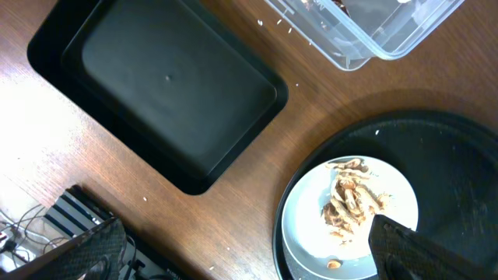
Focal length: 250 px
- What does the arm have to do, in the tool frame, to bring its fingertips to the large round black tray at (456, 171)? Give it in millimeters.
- Right: 288 mm, down: 120 mm, forward: 224 mm
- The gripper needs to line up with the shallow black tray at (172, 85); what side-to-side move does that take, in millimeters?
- Left: 104 mm
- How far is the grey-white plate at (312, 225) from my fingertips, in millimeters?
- 297 mm
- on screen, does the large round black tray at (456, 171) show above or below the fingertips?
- Above
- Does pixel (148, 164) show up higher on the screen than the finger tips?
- Yes
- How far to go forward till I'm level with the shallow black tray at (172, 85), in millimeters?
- 262 mm
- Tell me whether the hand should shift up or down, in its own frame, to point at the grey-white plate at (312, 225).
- Down
